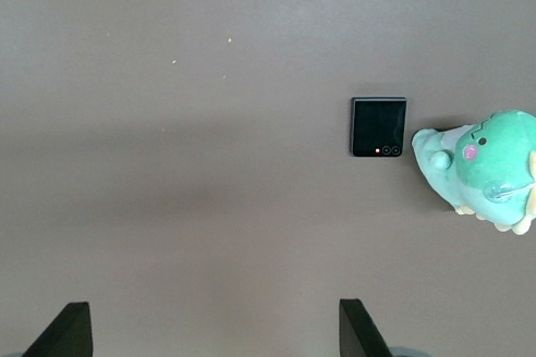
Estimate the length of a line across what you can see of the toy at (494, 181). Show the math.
Actual span ≈ 12.4 cm
Edge pixels: (481, 120), (506, 230)
Apparent span = √((506 − 481)² + (230 − 120)²) = 113 px
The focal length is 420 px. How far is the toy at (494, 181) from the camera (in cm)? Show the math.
Distance = focal length × actual span ÷ apparent span = 420 × 12.4 ÷ 113 = 46.1 cm
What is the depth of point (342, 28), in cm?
56.6
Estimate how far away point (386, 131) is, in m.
0.587
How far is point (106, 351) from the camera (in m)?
0.700
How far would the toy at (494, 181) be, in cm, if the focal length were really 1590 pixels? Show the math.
Distance = focal length × actual span ÷ apparent span = 1590 × 12.4 ÷ 113 = 174.5 cm
